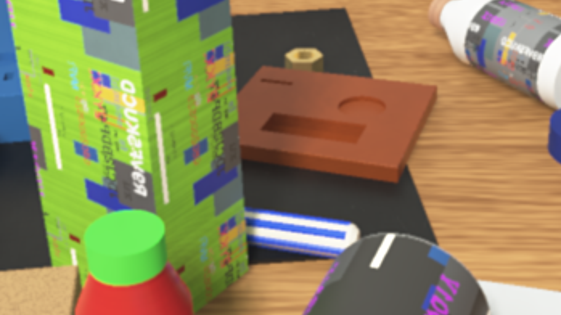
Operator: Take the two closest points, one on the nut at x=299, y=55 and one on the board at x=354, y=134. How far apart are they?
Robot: About 0.007 metres.
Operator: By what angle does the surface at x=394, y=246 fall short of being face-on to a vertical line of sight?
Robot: About 5 degrees.
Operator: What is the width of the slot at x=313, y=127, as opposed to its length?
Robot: About 0.027 metres.
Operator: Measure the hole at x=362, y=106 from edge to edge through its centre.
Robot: About 0.033 metres.
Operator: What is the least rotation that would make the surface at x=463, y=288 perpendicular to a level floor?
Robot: About 43 degrees.
